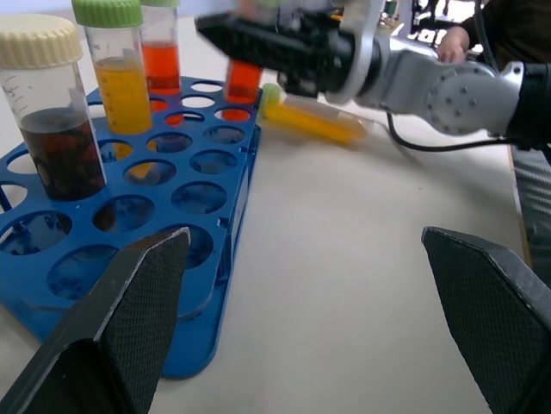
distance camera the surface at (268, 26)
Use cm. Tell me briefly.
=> Depth: 23.7 cm.
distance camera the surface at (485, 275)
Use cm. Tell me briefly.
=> Depth: 7.2 cm.
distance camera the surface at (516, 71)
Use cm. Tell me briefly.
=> Depth: 26.0 cm.
